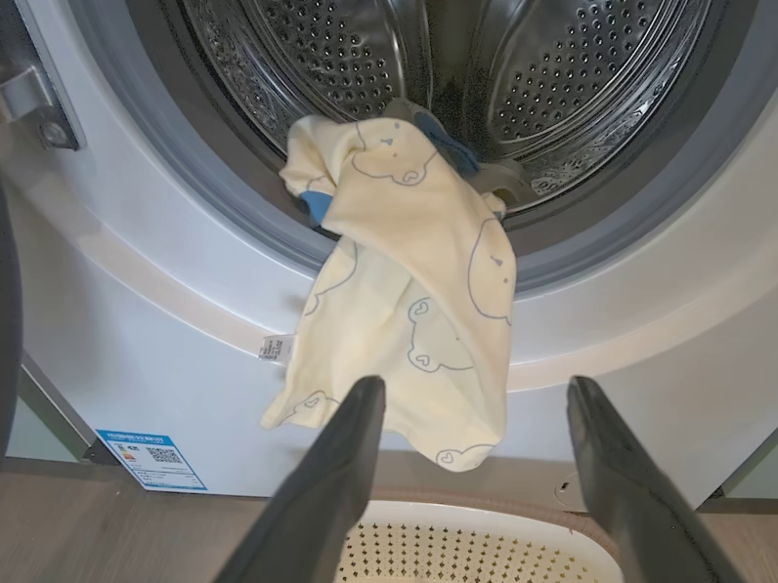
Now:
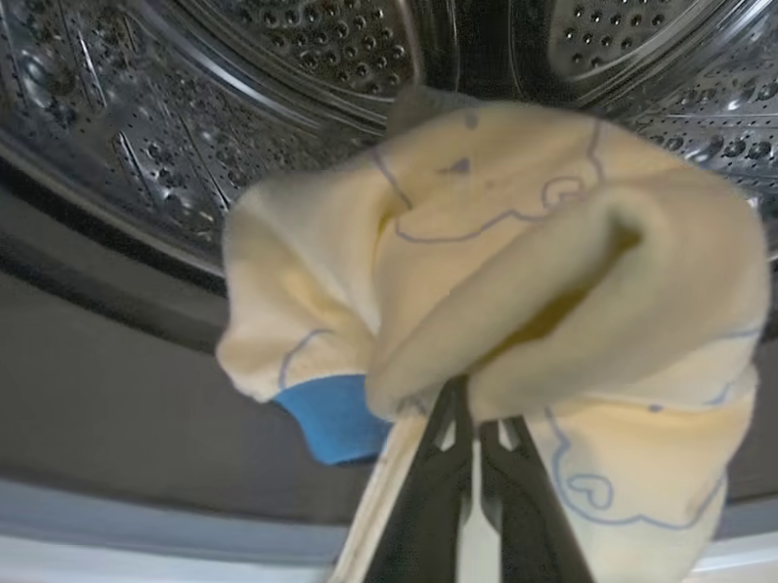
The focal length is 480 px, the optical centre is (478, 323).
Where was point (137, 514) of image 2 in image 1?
[290, 218]
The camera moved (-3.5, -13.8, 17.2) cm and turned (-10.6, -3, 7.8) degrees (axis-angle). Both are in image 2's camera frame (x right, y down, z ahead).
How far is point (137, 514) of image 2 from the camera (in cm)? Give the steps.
Match in image 1: (290, 218)
Lens distortion: too large to triangulate
Depth by eye ≈ 9.9 cm
